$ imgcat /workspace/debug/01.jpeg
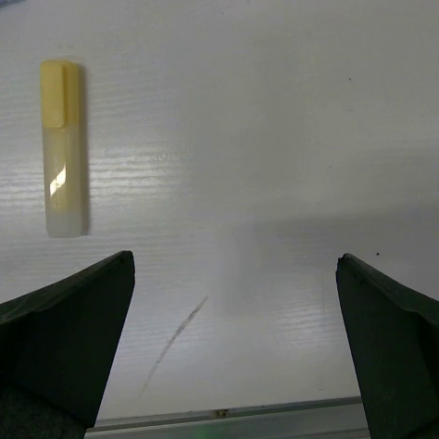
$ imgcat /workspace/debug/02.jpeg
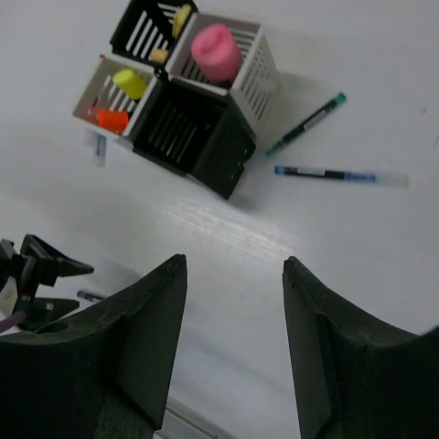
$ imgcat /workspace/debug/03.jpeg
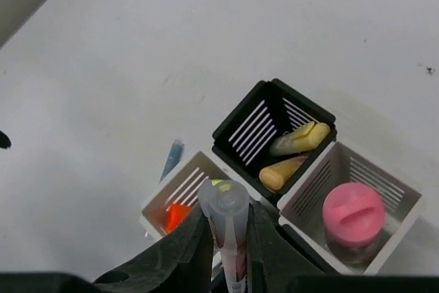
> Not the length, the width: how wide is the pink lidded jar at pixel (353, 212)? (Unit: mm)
39 mm
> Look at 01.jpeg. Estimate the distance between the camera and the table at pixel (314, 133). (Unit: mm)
250 mm
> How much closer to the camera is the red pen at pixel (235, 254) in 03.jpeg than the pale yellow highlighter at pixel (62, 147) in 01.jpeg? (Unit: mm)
98 mm
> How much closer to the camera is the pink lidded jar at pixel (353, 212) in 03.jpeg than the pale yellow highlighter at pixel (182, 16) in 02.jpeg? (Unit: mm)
128 mm
